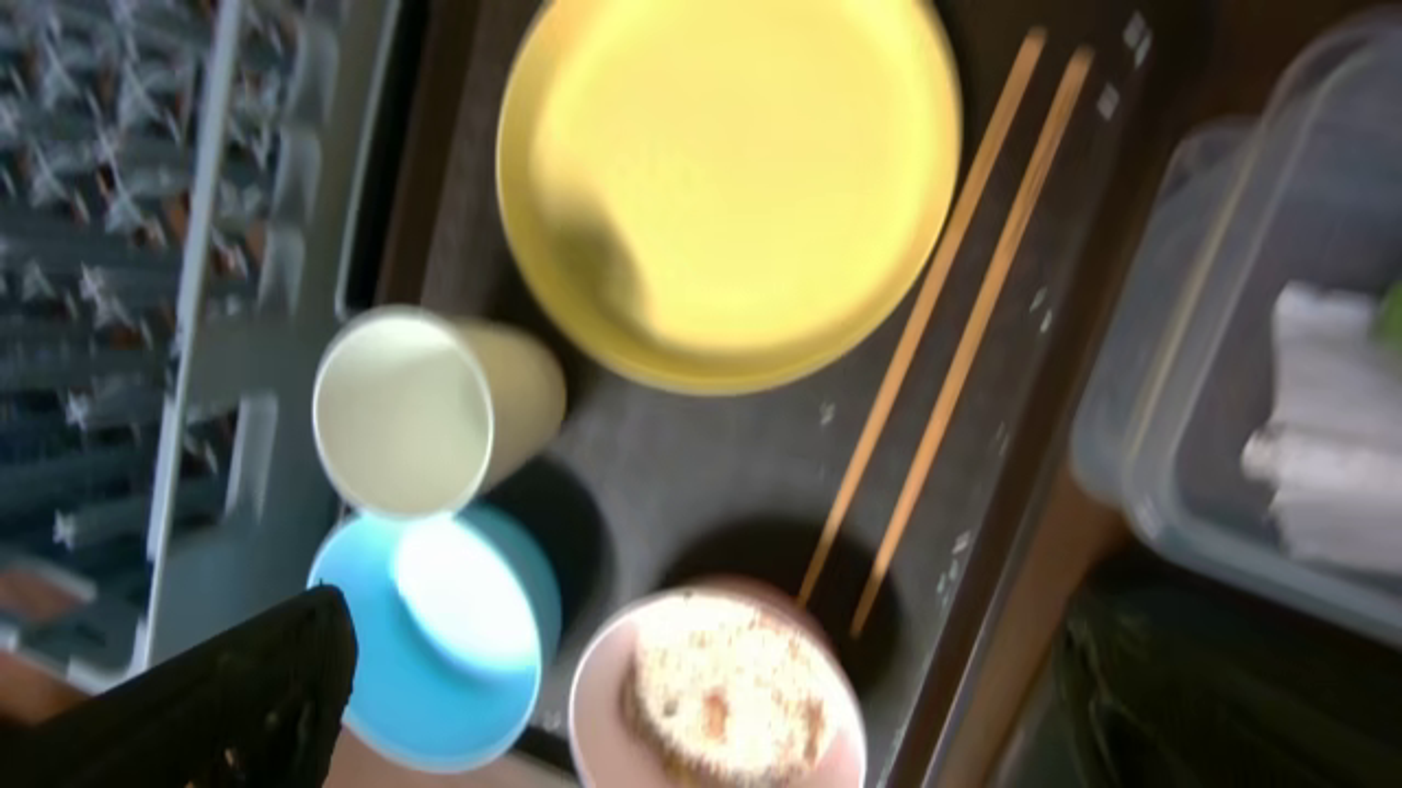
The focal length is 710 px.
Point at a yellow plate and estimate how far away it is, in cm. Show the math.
Pixel: (728, 143)
Endpoints: (500, 197), (949, 197)
Apparent span = 949 - 500 = 449 px
Actual span ≈ 18.5 cm
Distance from the camera = focal length · actual span / apparent span = 710 · 18.5 / 449 = 29.3 cm
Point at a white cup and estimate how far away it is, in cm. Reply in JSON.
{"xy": [441, 390], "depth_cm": 31.0}
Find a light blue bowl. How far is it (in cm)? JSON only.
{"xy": [441, 703], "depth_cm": 34.4}
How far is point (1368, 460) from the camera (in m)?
0.22
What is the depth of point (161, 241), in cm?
36.2
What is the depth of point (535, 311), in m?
0.33
